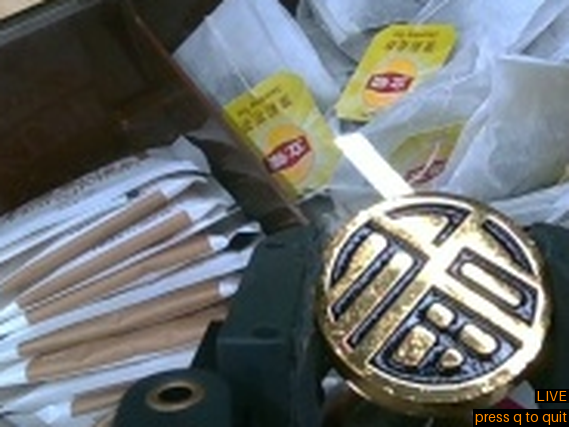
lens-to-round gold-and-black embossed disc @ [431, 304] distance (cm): 8.9
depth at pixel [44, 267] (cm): 16.4
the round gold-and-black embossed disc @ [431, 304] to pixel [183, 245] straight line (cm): 8.1
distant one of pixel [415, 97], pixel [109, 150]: pixel [109, 150]
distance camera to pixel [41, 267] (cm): 16.4
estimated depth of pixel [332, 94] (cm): 18.2
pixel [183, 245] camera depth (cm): 15.8
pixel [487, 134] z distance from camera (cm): 15.5
